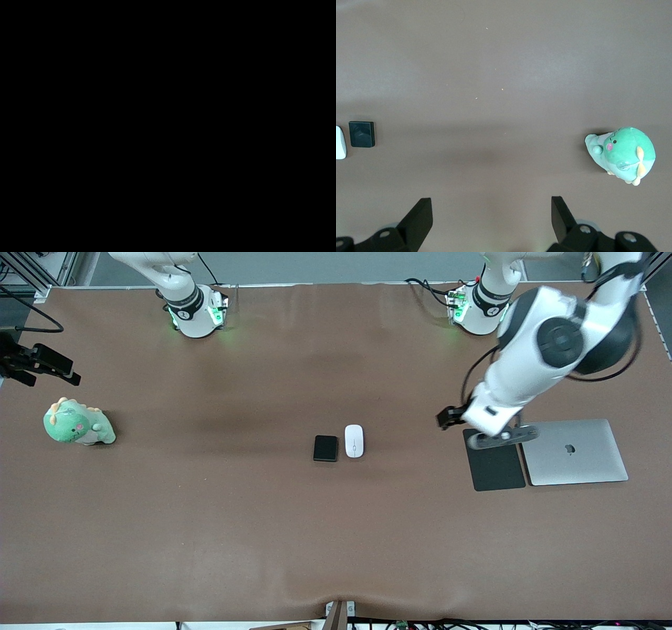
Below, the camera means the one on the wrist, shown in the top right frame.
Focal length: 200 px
the phone located at (362, 134) width: 7.6 cm
the phone located at (362, 134) depth: 63.8 cm
